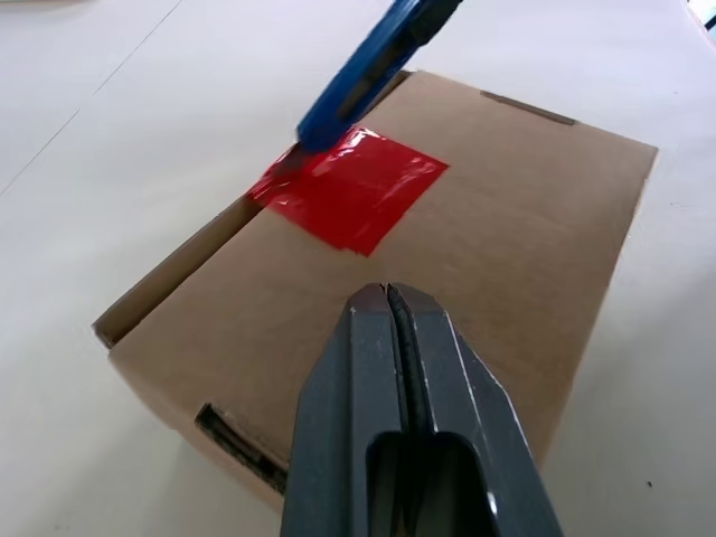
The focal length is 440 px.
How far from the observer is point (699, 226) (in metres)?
0.195

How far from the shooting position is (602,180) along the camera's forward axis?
132 mm

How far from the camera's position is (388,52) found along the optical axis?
119 mm

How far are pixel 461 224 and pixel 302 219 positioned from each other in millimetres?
44

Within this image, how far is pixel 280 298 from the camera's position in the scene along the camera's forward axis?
10.5cm

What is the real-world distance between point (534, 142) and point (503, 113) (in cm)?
1.7

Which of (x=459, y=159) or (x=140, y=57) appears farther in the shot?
(x=140, y=57)

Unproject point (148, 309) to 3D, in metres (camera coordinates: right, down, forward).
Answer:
(-0.050, 0.009, 0.105)

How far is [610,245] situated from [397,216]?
0.187ft

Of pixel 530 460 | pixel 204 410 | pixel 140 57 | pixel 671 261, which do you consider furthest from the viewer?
pixel 140 57

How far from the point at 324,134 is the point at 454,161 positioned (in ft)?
0.135

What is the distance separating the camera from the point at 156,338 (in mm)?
97

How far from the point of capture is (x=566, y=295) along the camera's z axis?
107 mm

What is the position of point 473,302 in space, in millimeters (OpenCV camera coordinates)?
(28, 8, 106)

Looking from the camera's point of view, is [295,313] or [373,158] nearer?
[295,313]

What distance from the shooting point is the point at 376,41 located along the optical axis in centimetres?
11.7

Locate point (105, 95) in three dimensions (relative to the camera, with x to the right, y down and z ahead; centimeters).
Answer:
(-15.1, -10.5, 26.3)

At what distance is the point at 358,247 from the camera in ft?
0.384

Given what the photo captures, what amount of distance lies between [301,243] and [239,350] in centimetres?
3.5

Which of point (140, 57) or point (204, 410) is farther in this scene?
point (140, 57)

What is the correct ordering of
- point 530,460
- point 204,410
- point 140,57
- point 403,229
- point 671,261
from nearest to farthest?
1. point 530,460
2. point 204,410
3. point 403,229
4. point 671,261
5. point 140,57

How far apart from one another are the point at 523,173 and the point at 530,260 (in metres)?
0.034

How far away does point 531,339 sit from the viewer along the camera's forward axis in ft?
0.326
